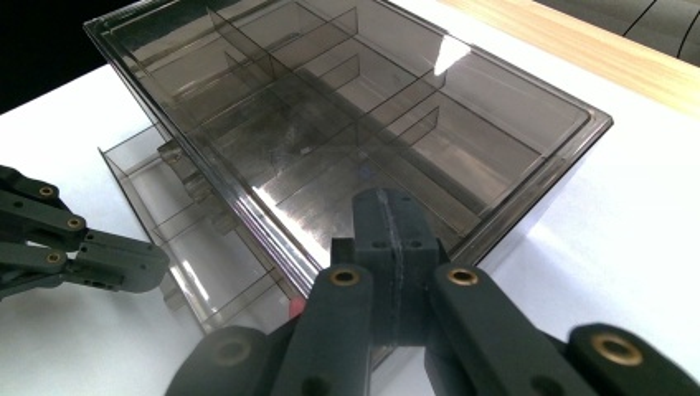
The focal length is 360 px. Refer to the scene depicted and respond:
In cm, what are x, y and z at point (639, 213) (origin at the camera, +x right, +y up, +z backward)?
(18.2, -1.0, -22.4)

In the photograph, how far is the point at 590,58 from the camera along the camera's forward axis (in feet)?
1.112

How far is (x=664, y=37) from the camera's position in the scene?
3.755 ft

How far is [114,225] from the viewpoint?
246 mm

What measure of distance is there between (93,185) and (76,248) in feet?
0.352

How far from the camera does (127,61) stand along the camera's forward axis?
179 millimetres

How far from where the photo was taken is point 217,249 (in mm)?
230

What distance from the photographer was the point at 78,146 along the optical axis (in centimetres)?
29.1

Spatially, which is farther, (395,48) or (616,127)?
(616,127)

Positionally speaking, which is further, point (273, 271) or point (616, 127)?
point (616, 127)

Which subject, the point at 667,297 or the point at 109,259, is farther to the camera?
the point at 667,297

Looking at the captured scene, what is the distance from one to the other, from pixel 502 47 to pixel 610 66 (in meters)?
0.104

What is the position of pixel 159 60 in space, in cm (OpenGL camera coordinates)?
(-11.3, 8.1, -21.1)

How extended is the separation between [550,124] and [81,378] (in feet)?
0.886

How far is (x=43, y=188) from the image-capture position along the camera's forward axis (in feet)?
0.589

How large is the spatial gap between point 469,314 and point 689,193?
26.0 cm

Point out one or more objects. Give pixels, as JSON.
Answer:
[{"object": "box lid", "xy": [347, 106]}]

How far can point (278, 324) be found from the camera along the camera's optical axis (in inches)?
7.95
